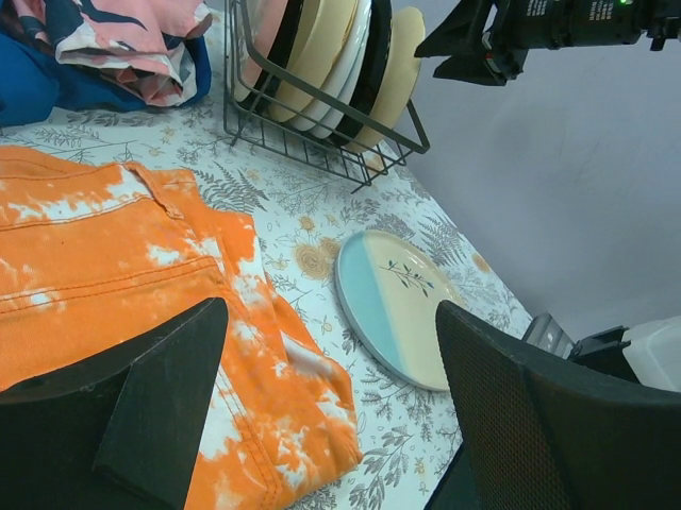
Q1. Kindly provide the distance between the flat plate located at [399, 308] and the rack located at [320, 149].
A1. 261 mm

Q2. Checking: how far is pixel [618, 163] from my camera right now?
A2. 600 mm

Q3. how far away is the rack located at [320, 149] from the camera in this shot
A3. 592 mm

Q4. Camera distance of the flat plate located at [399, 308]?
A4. 470 mm

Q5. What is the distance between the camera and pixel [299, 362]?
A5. 326 mm

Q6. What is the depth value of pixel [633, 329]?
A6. 411 mm

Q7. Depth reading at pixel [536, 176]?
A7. 667 mm

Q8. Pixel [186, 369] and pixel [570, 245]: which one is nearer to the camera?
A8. pixel [186, 369]

